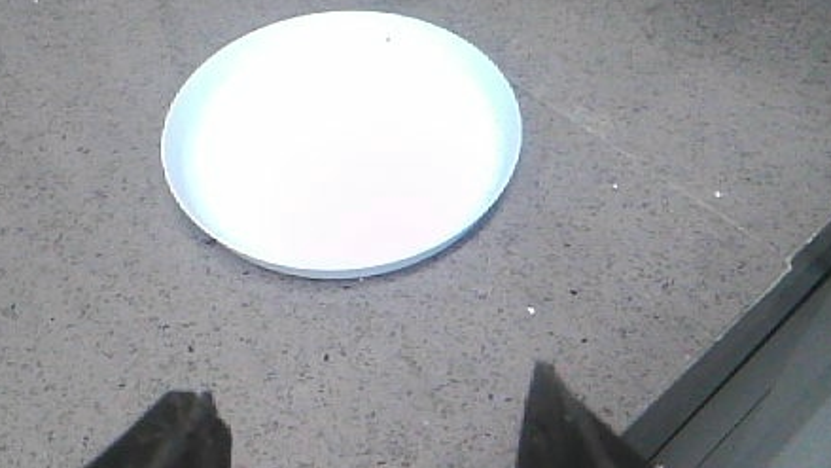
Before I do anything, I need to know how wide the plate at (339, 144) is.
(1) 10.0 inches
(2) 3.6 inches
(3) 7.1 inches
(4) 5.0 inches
(3) 7.1 inches
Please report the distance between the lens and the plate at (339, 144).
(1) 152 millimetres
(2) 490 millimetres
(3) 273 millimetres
(2) 490 millimetres
